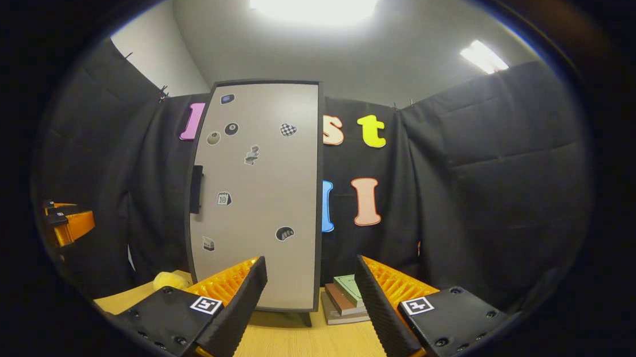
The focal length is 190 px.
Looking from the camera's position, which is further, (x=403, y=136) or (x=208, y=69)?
(x=208, y=69)

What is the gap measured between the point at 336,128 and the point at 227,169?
0.88 metres

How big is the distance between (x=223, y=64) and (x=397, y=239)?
121.76 inches

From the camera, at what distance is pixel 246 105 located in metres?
0.49

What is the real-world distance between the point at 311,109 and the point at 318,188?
0.27 metres

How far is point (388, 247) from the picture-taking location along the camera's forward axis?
942 millimetres

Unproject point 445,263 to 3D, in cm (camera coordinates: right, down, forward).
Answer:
(61.9, 45.8, 62.9)

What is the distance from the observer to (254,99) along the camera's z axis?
1.643ft

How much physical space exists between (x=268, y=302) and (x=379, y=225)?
85.3 centimetres

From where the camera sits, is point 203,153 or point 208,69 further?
point 208,69

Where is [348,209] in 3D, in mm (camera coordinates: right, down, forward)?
(183, 213, 1071)

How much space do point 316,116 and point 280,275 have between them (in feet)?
1.70

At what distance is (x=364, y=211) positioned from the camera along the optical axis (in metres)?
1.05

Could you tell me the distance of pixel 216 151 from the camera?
1.495 feet

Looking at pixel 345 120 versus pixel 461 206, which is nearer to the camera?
pixel 461 206

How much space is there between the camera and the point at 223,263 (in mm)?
402

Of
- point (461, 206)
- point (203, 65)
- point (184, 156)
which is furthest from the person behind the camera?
point (203, 65)

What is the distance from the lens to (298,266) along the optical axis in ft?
1.40

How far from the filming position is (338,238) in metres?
1.03

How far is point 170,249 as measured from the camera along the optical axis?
0.79 metres

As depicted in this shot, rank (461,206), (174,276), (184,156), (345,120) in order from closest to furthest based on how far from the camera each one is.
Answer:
1. (174,276)
2. (461,206)
3. (184,156)
4. (345,120)

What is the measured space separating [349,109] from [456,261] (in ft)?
4.16

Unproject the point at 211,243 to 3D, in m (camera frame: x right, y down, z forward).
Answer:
(-0.291, 0.202, 0.408)
